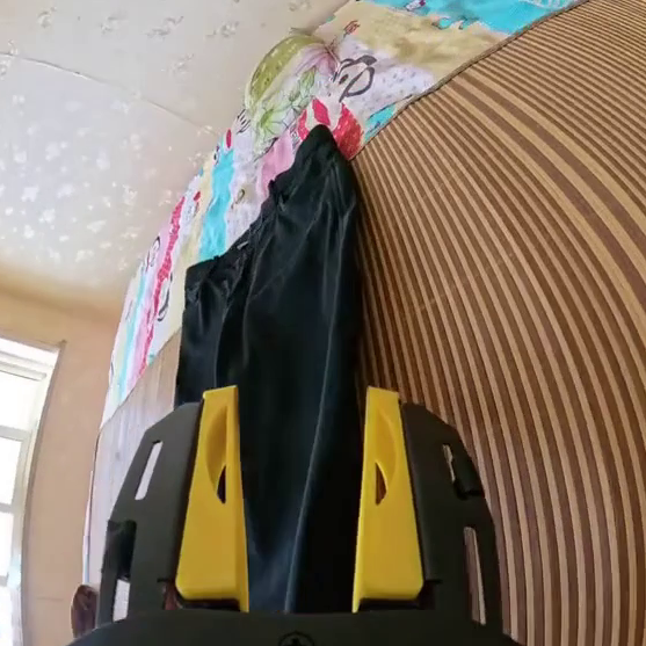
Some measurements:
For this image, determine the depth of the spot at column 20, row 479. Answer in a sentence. The depth of the spot at column 20, row 479 is 102.7 centimeters.
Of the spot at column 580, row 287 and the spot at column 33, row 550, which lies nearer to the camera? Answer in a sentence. The spot at column 580, row 287 and the spot at column 33, row 550 differ in depth, and the closer of them is the spot at column 580, row 287.
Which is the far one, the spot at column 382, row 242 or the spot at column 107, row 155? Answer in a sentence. Given the spot at column 382, row 242 and the spot at column 107, row 155, the farther one from the lens is the spot at column 107, row 155.
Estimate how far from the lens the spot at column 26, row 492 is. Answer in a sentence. Seen from the camera, the spot at column 26, row 492 lies at a depth of 94.9 centimeters.
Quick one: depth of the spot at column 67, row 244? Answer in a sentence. The spot at column 67, row 244 has a depth from the camera of 120.6 centimeters.
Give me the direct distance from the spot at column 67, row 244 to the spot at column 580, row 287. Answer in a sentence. The 3D distance between the spot at column 67, row 244 and the spot at column 580, row 287 comes to 170.4 centimeters.
